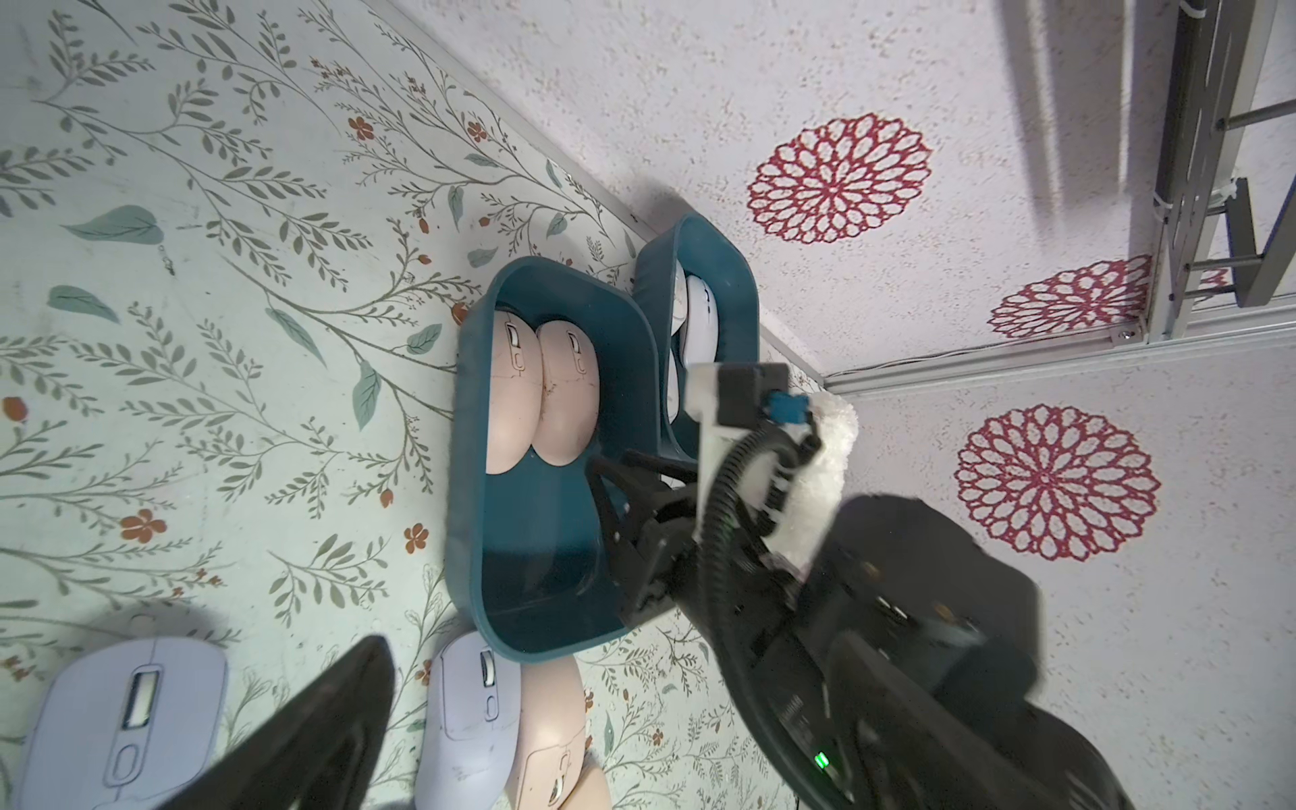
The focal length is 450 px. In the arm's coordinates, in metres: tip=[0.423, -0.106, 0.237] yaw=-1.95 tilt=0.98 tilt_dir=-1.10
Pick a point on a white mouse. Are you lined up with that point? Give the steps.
White mouse: pixel (474, 682)
Going straight down, the gripper lands at: (329, 560)
Gap right in the picture ≈ 0.082 m
Gap up in the picture ≈ -0.073 m
Picture right, in the arm's axes = (cos(yaw), sin(yaw)) = (cos(-1.95), sin(-1.95)) = (-0.370, -0.929)
Picture up, in the arm's axes = (-sin(yaw), cos(yaw)) = (0.929, -0.370)
Move = gap right · picture right + gap up · picture up = 0.082 · (-0.370, -0.929) + (-0.073) · (0.929, -0.370) = (-0.098, -0.049) m
New position = tip + move = (0.423, -0.106) + (-0.098, -0.049) = (0.325, -0.155) m
Distance to move = √((-0.098)² + (-0.049)²) = 0.110 m
Lined up (within 0.02 m)? 0.110 ≥ 0.02, so no
